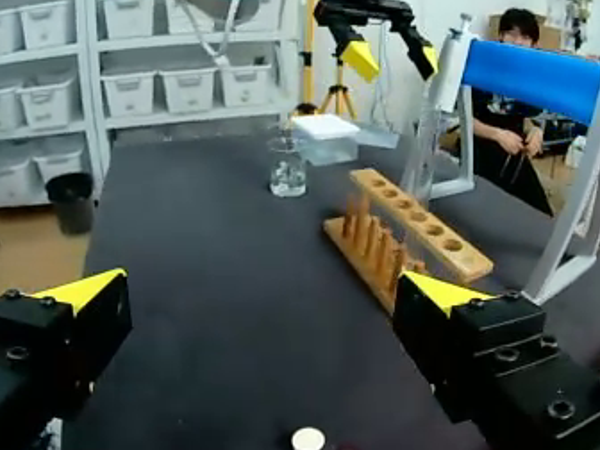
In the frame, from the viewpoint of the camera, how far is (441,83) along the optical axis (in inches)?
18.65

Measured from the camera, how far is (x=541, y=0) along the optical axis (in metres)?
3.008

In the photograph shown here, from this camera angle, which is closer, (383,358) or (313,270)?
(383,358)

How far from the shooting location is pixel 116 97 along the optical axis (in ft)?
5.596

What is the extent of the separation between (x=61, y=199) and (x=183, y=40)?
41.26 inches

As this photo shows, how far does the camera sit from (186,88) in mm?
1784

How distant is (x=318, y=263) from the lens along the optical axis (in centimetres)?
46.4

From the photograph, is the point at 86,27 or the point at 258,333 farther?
the point at 86,27

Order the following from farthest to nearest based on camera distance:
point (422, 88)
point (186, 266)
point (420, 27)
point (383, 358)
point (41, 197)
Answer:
1. point (422, 88)
2. point (420, 27)
3. point (41, 197)
4. point (186, 266)
5. point (383, 358)

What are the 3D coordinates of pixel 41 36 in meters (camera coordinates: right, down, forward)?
(-1.316, -0.897, 1.404)

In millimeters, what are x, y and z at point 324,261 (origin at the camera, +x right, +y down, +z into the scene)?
(30, 46, 467)

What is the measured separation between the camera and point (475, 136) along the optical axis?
1.676 metres

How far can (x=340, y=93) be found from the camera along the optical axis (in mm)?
2202

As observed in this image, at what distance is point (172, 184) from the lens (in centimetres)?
63.5

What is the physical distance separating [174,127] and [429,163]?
193.9 centimetres

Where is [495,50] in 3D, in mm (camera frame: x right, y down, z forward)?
(269, -215, 416)

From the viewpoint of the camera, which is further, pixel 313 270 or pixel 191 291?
pixel 313 270

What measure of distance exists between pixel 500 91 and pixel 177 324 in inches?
18.37

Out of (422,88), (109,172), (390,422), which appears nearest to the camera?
(390,422)

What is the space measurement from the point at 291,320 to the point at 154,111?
1798 millimetres

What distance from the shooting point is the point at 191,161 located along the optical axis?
730 millimetres

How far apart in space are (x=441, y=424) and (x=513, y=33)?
1703 mm

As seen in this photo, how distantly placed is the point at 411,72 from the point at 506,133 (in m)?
1.590
